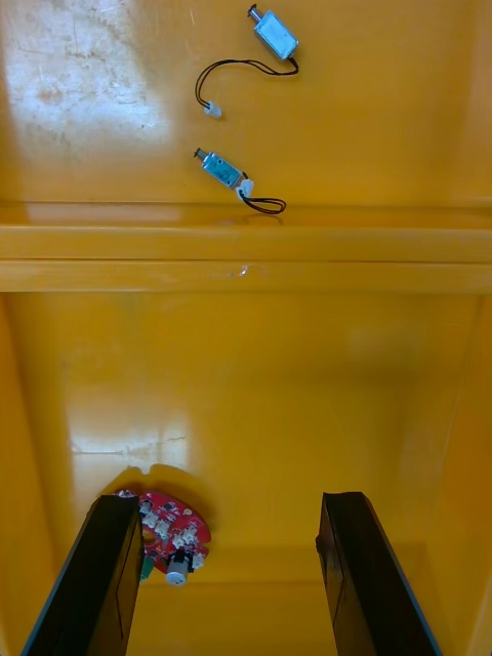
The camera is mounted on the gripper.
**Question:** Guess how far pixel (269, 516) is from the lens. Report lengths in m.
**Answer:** 0.311 m.

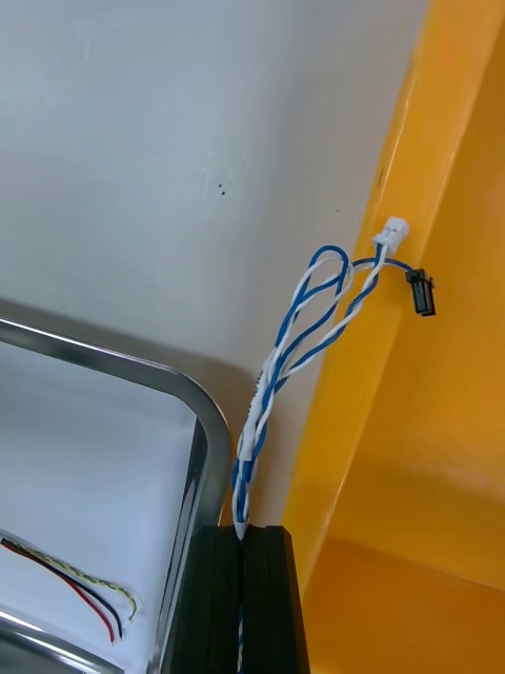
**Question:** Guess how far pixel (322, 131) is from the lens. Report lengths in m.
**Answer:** 0.163 m.

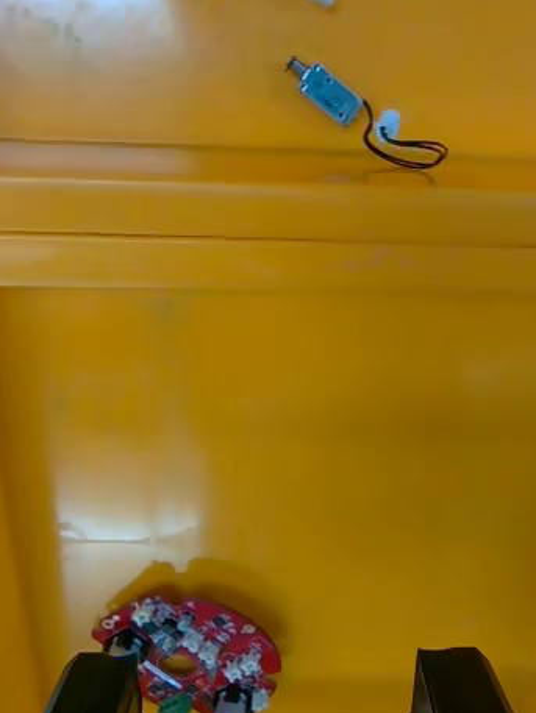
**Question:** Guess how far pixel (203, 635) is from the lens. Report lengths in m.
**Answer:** 0.289 m.

